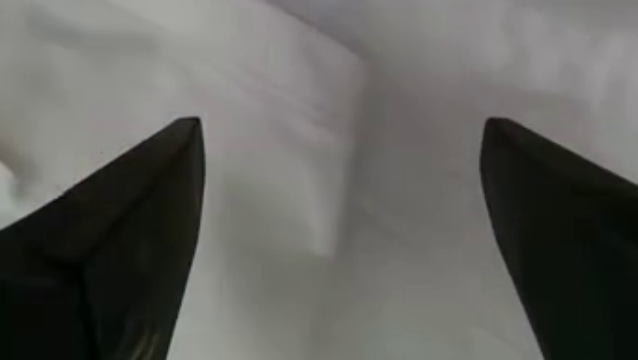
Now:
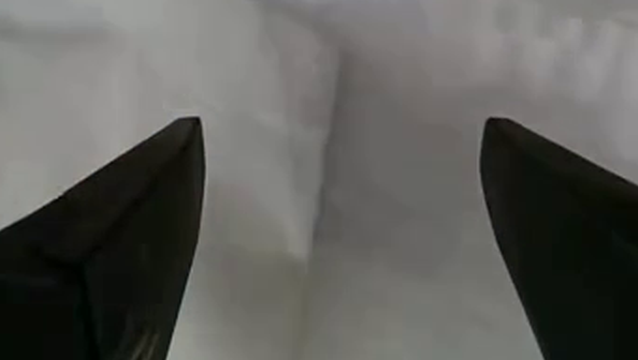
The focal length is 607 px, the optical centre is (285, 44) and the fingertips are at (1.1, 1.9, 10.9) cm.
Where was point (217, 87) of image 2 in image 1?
[245, 89]
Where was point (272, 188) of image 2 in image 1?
[295, 186]
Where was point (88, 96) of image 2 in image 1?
[128, 96]
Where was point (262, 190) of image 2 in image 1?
[285, 188]
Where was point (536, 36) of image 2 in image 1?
[540, 42]
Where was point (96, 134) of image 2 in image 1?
[134, 131]
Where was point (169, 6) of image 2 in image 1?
[202, 12]
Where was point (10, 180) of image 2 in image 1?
[55, 171]
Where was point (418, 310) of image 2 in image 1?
[432, 308]
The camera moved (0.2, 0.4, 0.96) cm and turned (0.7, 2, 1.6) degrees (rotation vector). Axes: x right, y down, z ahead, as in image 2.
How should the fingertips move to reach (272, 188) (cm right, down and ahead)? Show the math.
Same point in image 1: (295, 186)
Lens distortion: small
Corrected for the turn = (295, 186) rotated by (-0.7, -2, -1.6) degrees = (278, 194)
Disparity in x = 278 - 272 = 6 px, too small to triangulate
Depth ≈ 14.8 cm
Right of the camera = (x - centre x) × depth / focal length = (272 - 285) × 14.8 / 607 = -0.3 cm
Down from the camera = (y - centre y) × depth / focal length = (188 - 44) × 14.8 / 607 = 3.5 cm
Offset = (right, down, depth) - fingertips = (-0.3, 3.5, 14.8) - (1.1, 1.9, 10.9) = (-1.4, 1.6, 3.9) cm
Between the fingers? no
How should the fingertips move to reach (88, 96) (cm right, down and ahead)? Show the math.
Same point in image 1: (128, 96)
Lens distortion: small
Corrected for the turn = (128, 96) rotated by (-0.7, -2, -1.6) degrees = (107, 109)
Disparity in x = 107 - 88 = 19 px
Pixels from centre = 107 - 285 = -178 px
Depth = (focal length × move right - pixels from centre × move ahead) / disparity = (607 × 0.2 - (-178) × 0.96) / 19 = (121.4 - (-170.88)) / 19 = 292.28 / 19 = 15.4 cm
Right of the camera = (x - centre x) × depth / focal length = (88 - 285) × 15.4 / 607 = -5.0 cm
Down from the camera = (y - centre y) × depth / focal length = (96 - 44) × 15.4 / 607 = 1.3 cm
Offset = (right, down, depth) - fingertips = (-5.0, 1.3, 15.4) - (1.1, 1.9, 10.9) = (-6.1, -0.6, 4.5) cm
Between the fingers? no
